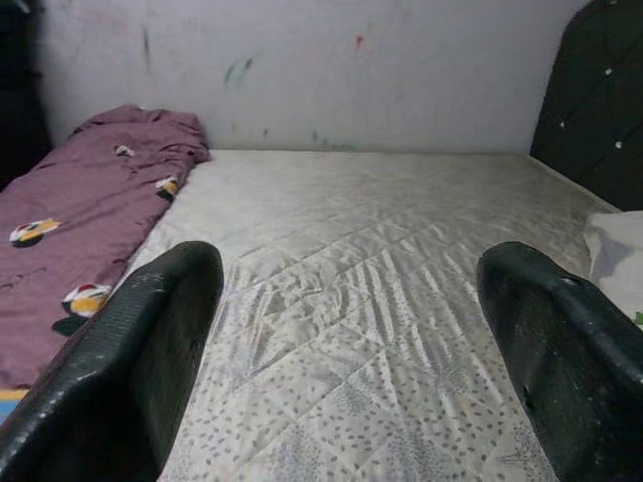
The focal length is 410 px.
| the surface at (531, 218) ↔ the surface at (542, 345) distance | 113.7 cm |
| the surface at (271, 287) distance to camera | 77.0 cm |
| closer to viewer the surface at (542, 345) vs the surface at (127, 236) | the surface at (542, 345) |
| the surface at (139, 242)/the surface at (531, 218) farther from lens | the surface at (531, 218) |
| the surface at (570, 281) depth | 7.2 cm |
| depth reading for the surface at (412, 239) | 95.5 cm |
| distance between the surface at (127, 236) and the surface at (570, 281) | 94.6 cm |
